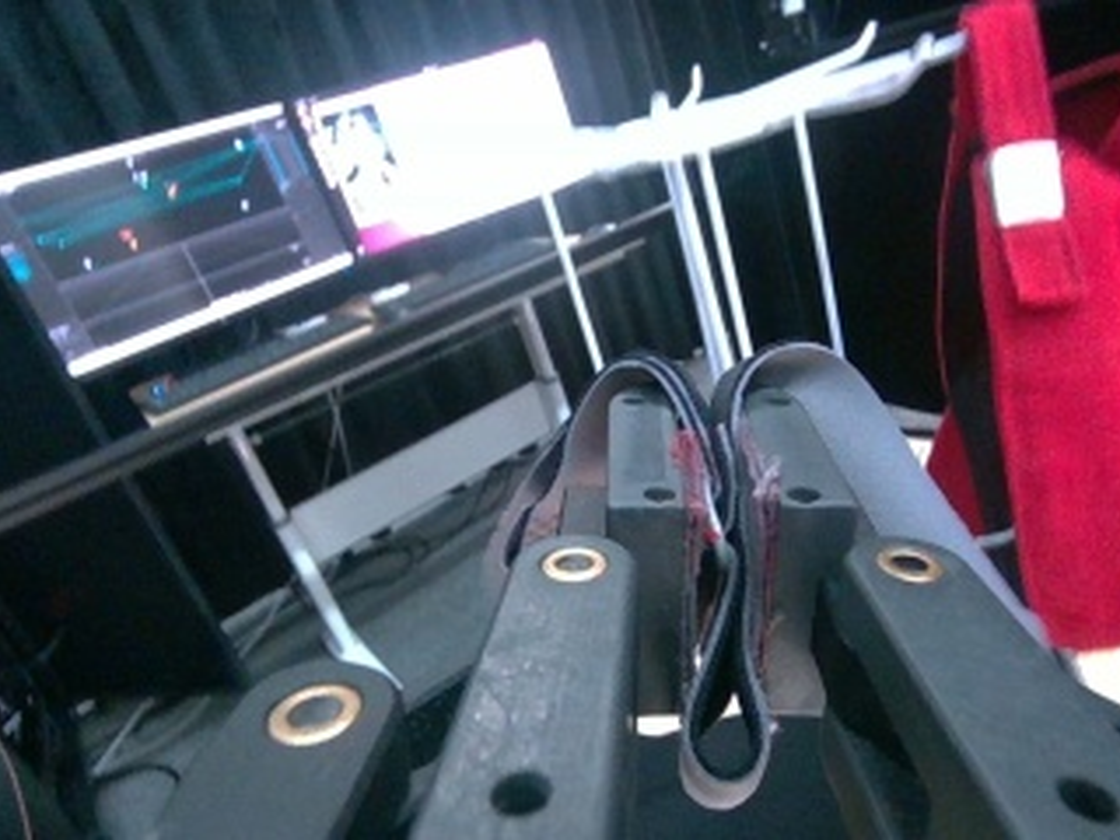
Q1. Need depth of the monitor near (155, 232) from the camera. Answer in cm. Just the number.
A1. 144.2

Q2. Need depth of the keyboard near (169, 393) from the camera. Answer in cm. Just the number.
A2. 140.1

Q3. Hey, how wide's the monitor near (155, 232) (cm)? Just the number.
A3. 34.9

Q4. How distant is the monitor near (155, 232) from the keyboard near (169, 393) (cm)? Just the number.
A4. 31.6

